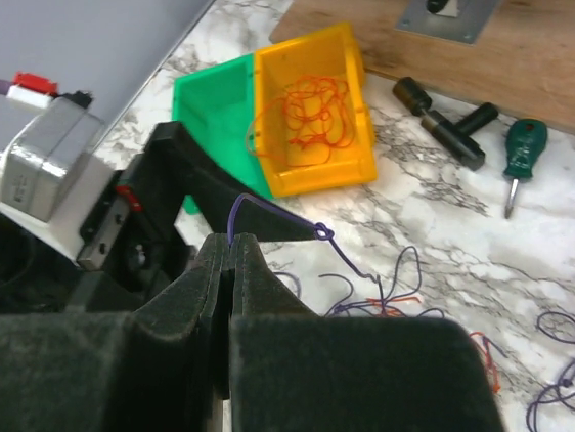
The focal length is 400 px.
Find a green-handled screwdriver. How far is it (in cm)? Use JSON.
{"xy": [526, 142], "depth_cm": 37.1}
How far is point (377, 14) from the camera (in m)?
0.522
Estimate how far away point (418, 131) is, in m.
0.452
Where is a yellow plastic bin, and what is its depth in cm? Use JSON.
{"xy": [286, 158], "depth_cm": 50.6}
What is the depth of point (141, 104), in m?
0.693
